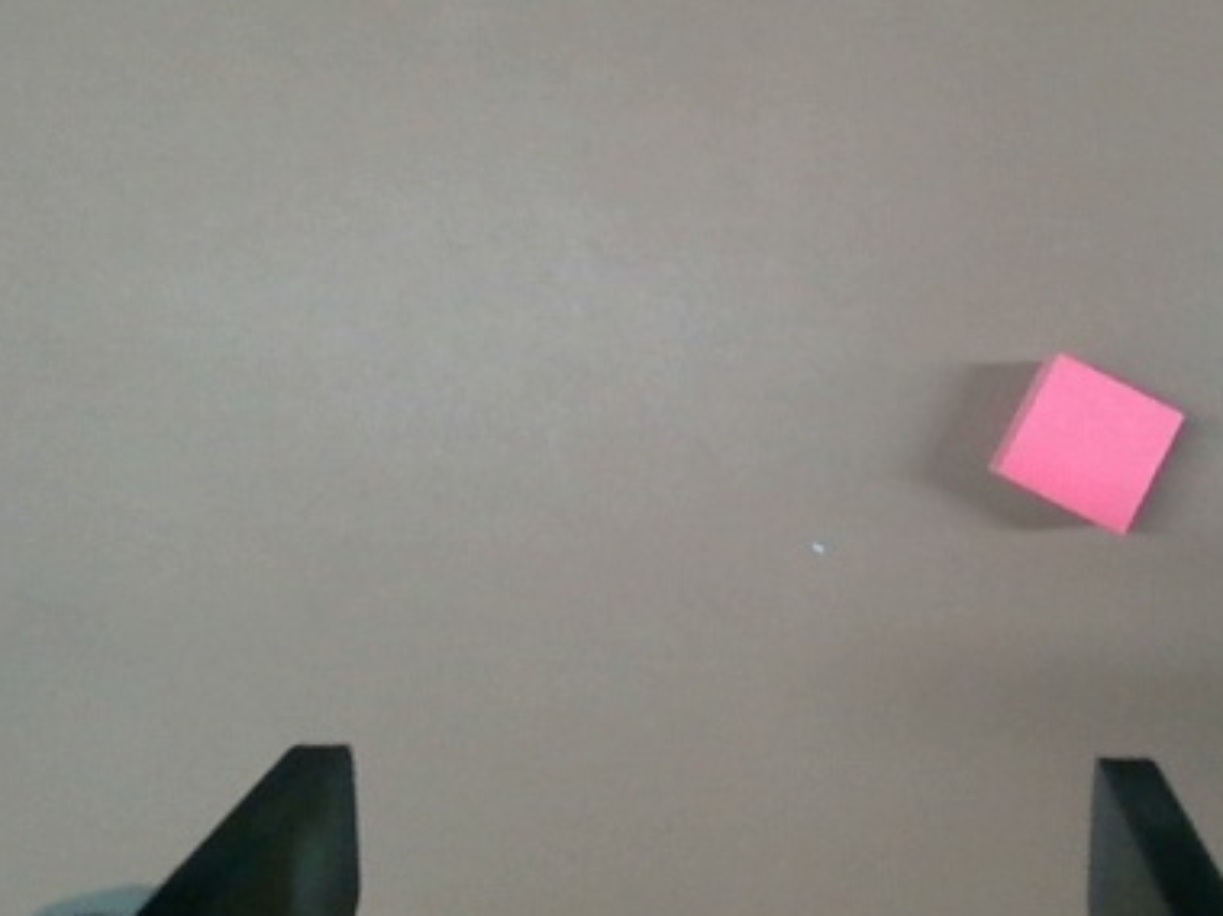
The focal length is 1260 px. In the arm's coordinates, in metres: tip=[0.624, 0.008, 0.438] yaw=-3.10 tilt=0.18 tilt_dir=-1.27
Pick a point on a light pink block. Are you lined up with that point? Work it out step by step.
Light pink block: at (1092, 440)
Spot straight below the gripper: (830, 558)
Error right in the picture: about 0.116 m
Error up in the picture: about 0.053 m
Picture right, in the arm's axes = (cos(yaw), sin(yaw)) = (cos(-3.10), sin(-3.10)) = (-0.999, -0.042)
Picture up, in the arm's axes = (-sin(yaw), cos(yaw)) = (0.042, -0.999)
Move = error right * picture right + error up * picture up = 0.116 * (-0.999, -0.042) + 0.053 * (0.042, -0.999) = (-0.114, -0.058) m
Target = tip + move = (0.624, 0.008) + (-0.114, -0.058) = (0.510, -0.050) m
Length of the move = sqrt((-0.114)^2 + (-0.058)^2) = 0.128 m
Lined up (within 0.02 m)? 0.128 >= 0.02, so no
